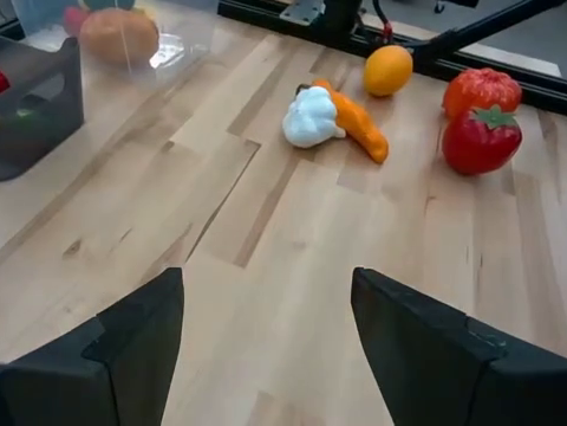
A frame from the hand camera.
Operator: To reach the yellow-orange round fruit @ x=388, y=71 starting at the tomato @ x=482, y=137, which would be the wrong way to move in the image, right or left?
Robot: Right
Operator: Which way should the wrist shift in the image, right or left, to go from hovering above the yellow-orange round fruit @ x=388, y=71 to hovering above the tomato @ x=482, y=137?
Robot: Right
